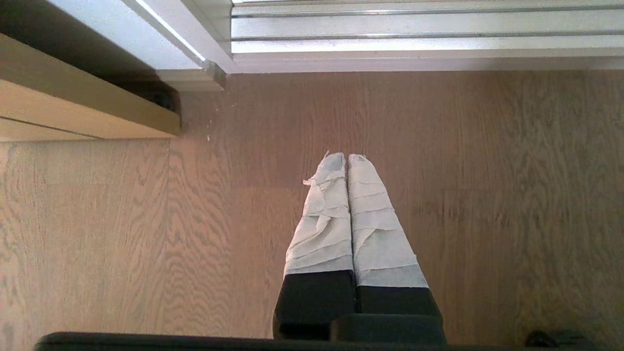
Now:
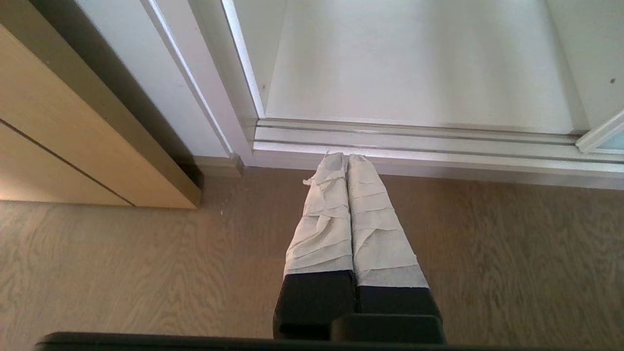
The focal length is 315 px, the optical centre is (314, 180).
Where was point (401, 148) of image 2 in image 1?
[434, 34]
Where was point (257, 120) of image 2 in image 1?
[231, 7]
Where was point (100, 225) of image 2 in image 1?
[73, 164]
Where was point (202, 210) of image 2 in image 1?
[184, 136]
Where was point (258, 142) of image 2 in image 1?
[237, 42]
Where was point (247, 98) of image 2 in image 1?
out of view
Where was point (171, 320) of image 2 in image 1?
[177, 259]
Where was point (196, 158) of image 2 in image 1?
[159, 72]
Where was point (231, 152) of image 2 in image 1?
[203, 60]
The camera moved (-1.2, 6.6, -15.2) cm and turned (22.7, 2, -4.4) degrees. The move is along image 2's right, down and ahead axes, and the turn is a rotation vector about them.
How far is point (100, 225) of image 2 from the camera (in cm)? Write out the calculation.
Match in image 1: (73, 164)
Lens distortion: small
Corrected for the turn = (73, 164) rotated by (-22.7, -2, 4.4) degrees = (40, 273)
Disparity in x = 40 - 100 = -60 px
Pixels from centre = 40 - 314 = -274 px
Depth = (focal length · move right - pixels from centre · move ahead) / disparity = (315 · (-1.2) - (-274) · (-15.2)) / (-60) = (-378 - 4164.8) / (-60) = -4542.8 / (-60) = 75.7 cm
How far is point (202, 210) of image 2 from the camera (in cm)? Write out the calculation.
Match in image 1: (184, 136)
Lens distortion: small
Corrected for the turn = (184, 136) rotated by (-22.7, -2, 4.4) degrees = (167, 252)
Disparity in y = 252 - 210 = 42 px
Pixels from centre = 252 - 180 = 72 px
Depth = (focal length · move down - pixels from centre · move ahead) / disparity = (315 · 6.6 - 72 · (-15.2)) / 42 = (2079 - (-1094.4)) / 42 = 3173.4 / 42 = 75.6 cm
